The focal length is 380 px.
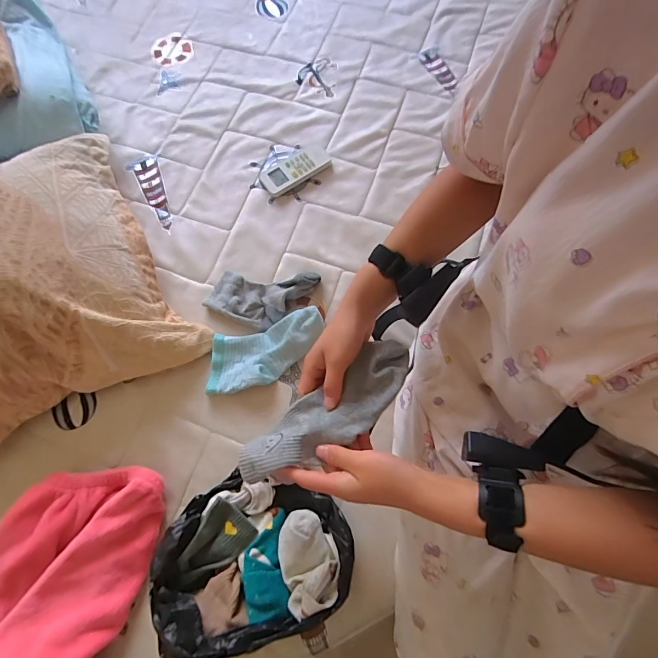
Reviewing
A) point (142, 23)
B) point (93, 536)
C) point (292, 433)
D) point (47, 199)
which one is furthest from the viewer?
point (142, 23)

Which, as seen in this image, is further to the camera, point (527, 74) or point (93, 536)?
point (93, 536)

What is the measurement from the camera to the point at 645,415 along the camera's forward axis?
25.1 cm

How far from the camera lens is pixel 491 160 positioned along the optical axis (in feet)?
0.995

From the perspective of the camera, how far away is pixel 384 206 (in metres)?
0.661

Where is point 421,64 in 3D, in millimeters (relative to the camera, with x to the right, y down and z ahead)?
(188, -536, 772)

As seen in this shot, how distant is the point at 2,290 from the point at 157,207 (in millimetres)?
286

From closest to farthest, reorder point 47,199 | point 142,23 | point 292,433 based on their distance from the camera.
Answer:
point 292,433 < point 47,199 < point 142,23

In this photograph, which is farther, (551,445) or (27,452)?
(27,452)

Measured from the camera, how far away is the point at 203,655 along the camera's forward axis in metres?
0.389

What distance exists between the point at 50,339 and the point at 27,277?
0.084 meters

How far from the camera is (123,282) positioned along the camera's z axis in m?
0.559

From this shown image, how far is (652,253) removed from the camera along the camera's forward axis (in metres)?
0.201

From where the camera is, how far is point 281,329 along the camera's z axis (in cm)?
57.7

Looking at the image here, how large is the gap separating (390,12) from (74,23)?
2.322ft

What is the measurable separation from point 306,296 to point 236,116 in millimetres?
416

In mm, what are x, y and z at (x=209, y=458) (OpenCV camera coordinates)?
(-172, 186, 548)

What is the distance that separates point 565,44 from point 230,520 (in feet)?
1.763

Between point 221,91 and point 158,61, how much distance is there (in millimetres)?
170

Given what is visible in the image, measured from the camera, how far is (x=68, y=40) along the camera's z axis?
32.90 inches

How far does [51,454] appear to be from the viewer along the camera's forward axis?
22.01 inches

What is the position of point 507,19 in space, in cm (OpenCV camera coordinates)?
(36.9, -64.0, 78.8)

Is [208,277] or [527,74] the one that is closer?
[527,74]
